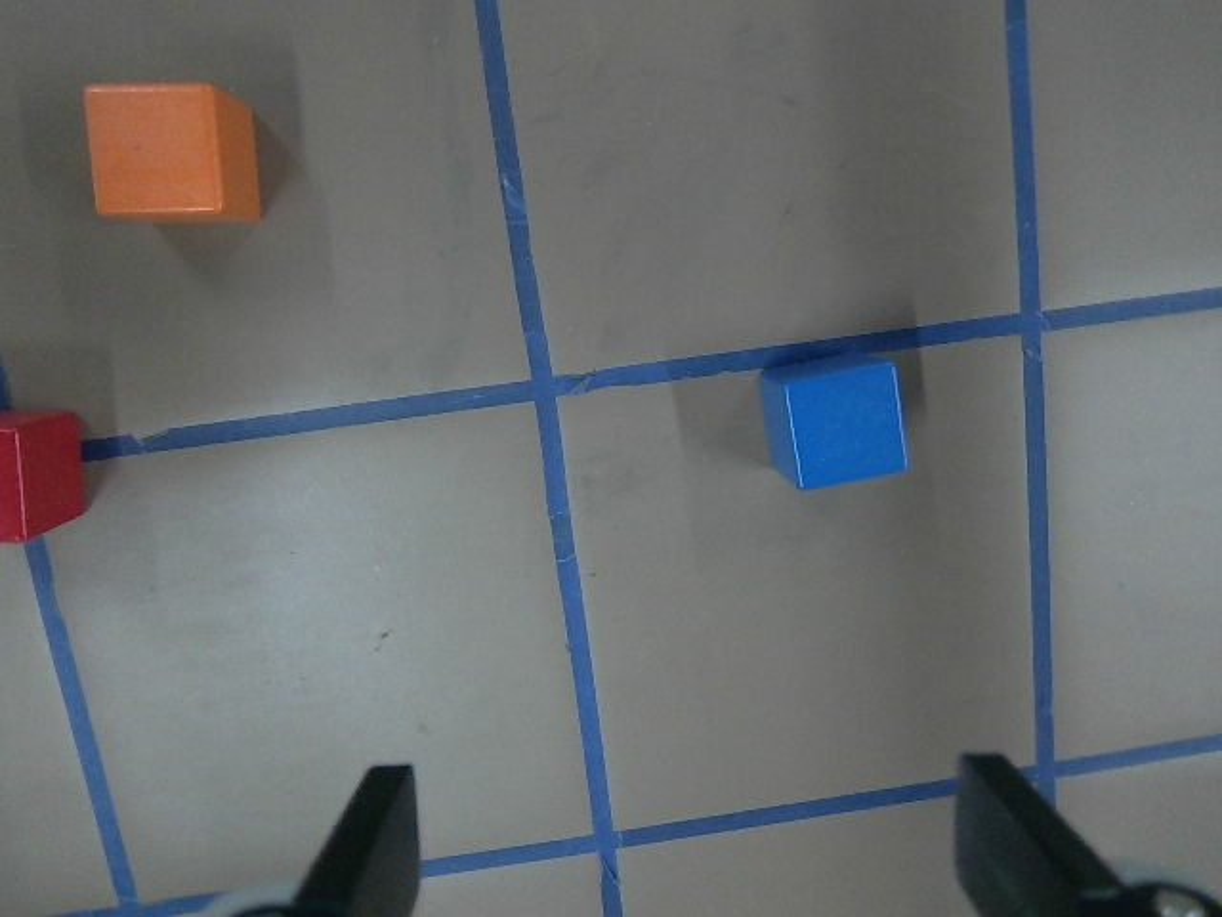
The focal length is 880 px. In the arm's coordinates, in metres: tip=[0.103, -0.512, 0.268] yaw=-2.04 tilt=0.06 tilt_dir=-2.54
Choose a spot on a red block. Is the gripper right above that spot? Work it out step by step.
Red block: at (41, 440)
Going straight down, the gripper lands at: (610, 511)
Offset right in the image ≈ -0.244 m
Offset up in the image ≈ 0.045 m
Image right, in the arm's axes = (cos(yaw), sin(yaw)) = (cos(-2.04), sin(-2.04)) = (-0.452, -0.892)
Image up, in the arm's axes = (-sin(yaw), cos(yaw)) = (0.892, -0.452)
Move = offset right · image right + offset up · image up = -0.244 · (-0.452, -0.892) + 0.045 · (0.892, -0.452) = (0.150, 0.197) m
Goal = tip + move = (0.103, -0.512) + (0.150, 0.197) = (0.253, -0.315) m
Length of the move = √(0.150² + 0.197²) = 0.248 m
Lined up (within 0.02 m)? 0.248 ≥ 0.02, so no
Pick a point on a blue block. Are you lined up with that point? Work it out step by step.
Blue block: at (833, 415)
Going straight down, the gripper lands at: (610, 511)
Offset right in the image ≈ 0.093 m
Offset up in the image ≈ 0.048 m
Image right, in the arm's axes = (cos(yaw), sin(yaw)) = (cos(-2.04), sin(-2.04)) = (-0.452, -0.892)
Image up, in the arm's axes = (-sin(yaw), cos(yaw)) = (0.892, -0.452)
Move = offset right · image right + offset up · image up = 0.093 · (-0.452, -0.892) + 0.048 · (0.892, -0.452) = (0.001, -0.105) m
Goal = tip + move = (0.103, -0.512) + (0.001, -0.105) = (0.104, -0.617) m
Length of the move = √(0.001² + (-0.105)²) = 0.105 m
Lined up (within 0.02 m)? 0.105 ≥ 0.02, so no
